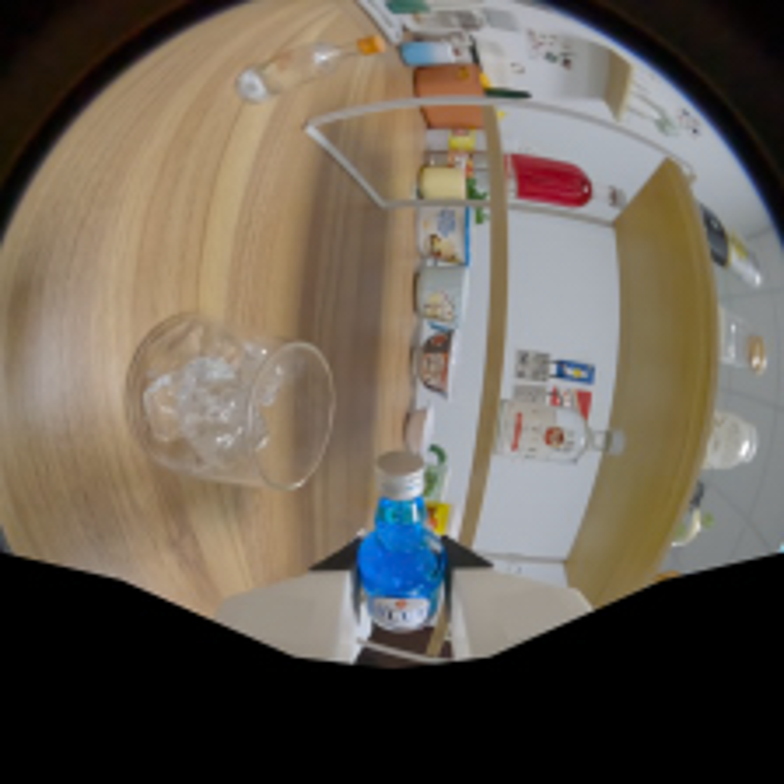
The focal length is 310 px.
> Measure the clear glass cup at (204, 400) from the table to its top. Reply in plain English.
I'd say 7.6 centimetres.
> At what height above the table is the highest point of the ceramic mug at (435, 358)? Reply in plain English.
It reaches 8.5 centimetres.
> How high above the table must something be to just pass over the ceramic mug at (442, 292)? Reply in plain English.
Its top is 8.9 centimetres up.
